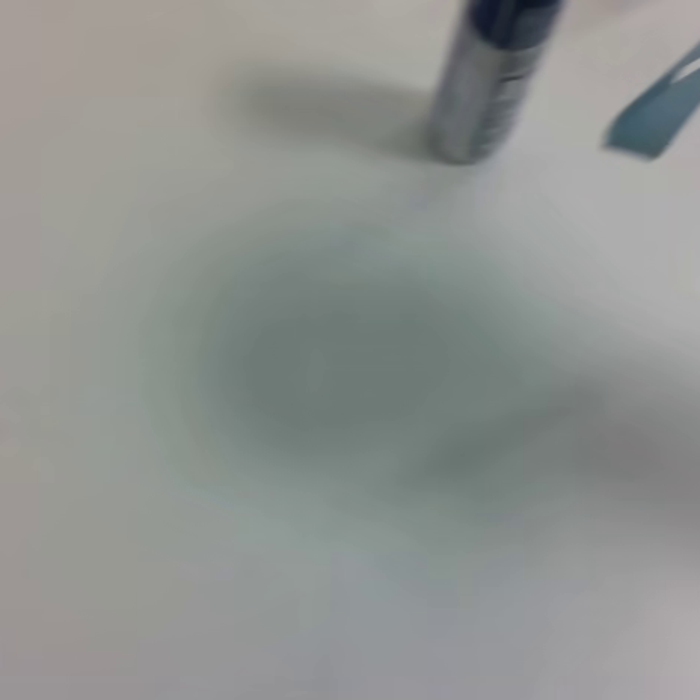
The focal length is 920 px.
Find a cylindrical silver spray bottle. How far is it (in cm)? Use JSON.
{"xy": [482, 91], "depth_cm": 49.6}
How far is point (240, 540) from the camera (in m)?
0.457
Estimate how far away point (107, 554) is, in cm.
44.7
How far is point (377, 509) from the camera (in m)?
0.470
